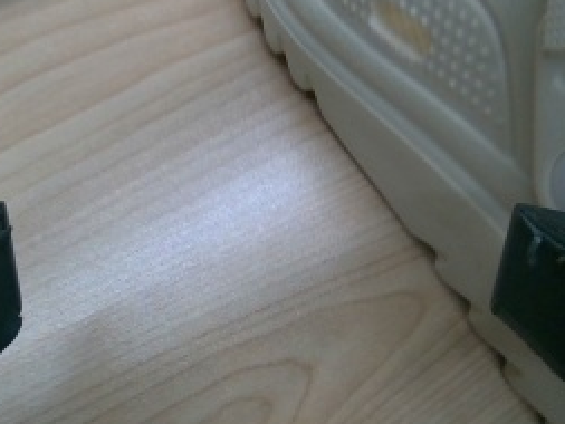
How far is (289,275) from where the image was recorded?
0.135 metres

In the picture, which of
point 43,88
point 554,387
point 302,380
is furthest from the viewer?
point 43,88

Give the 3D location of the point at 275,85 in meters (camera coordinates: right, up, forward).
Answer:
(-0.003, 0.041, 0.159)

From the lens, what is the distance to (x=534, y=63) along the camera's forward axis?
10.0 cm

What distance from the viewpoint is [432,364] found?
13.2 centimetres

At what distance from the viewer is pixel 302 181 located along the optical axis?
0.481ft

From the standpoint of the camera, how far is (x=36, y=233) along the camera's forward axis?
0.128 meters

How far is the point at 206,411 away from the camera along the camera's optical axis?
0.388ft

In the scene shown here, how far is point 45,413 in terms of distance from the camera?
11.2 cm

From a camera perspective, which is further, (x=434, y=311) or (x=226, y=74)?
(x=226, y=74)

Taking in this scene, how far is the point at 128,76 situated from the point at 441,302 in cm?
11.6

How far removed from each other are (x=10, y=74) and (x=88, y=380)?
9.9 centimetres

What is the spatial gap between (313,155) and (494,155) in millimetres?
63

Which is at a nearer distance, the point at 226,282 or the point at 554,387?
the point at 554,387

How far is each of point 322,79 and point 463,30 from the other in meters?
0.043

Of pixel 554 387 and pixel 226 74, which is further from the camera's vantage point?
pixel 226 74

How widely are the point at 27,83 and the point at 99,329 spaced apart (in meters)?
0.082

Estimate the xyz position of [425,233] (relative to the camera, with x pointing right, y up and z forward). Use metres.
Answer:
(0.038, -0.006, 0.138)

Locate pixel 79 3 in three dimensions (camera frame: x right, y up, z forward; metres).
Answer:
(-0.069, 0.071, 0.160)

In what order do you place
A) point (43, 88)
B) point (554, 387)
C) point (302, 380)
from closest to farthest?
point (554, 387), point (302, 380), point (43, 88)

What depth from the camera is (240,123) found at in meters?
0.151

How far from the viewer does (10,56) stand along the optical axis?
0.486 feet

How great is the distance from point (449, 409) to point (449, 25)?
93 millimetres
